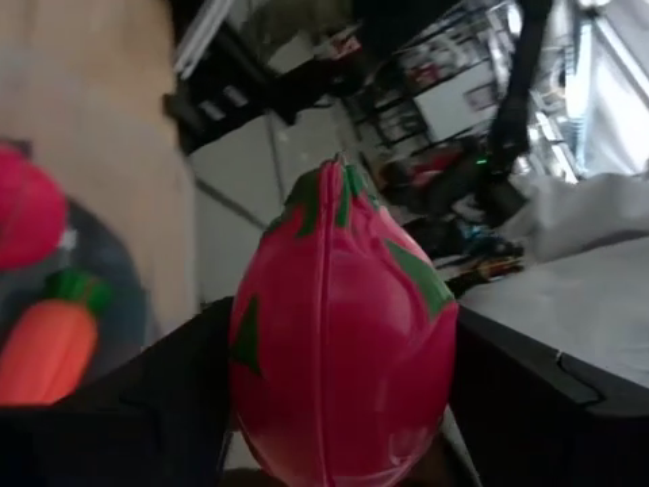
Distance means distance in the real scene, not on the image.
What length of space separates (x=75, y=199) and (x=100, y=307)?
3.89 inches

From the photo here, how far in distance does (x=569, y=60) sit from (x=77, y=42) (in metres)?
3.92

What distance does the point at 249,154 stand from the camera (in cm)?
200.9

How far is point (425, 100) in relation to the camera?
3511 mm

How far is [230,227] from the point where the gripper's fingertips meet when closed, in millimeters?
1576

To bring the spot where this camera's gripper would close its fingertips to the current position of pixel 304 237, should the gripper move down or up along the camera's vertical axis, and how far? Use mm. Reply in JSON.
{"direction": "up", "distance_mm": 21}

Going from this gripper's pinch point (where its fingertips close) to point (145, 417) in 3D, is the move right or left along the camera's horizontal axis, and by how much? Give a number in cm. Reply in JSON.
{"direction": "left", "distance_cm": 2.6}

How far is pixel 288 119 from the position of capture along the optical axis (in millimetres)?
714

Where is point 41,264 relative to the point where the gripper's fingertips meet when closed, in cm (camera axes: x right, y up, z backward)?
(-17.2, 0.8, -13.9)

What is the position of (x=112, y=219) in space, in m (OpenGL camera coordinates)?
(-0.160, 0.018, -0.321)

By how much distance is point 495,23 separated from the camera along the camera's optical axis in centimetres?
331.7

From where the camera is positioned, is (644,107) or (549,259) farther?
(644,107)

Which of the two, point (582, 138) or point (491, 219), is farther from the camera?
point (582, 138)

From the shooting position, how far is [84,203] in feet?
0.99

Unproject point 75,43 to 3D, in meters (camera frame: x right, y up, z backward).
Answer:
(-0.206, 0.165, -0.347)

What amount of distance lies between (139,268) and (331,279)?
29.2 centimetres

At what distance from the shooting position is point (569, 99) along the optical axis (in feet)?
11.56

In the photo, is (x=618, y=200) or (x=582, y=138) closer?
(x=618, y=200)

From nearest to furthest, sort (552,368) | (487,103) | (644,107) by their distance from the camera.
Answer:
(552,368) < (644,107) < (487,103)

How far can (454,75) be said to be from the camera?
3.43 meters

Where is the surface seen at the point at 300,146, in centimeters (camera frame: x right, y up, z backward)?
(-14.7, 58.1, -263.8)

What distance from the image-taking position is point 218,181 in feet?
5.53

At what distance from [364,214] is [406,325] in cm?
2.2

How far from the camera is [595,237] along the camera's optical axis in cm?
64.2

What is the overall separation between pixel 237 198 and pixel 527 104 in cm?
131.9

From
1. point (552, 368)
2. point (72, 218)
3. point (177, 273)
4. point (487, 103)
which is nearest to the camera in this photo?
point (552, 368)

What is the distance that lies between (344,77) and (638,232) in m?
0.46
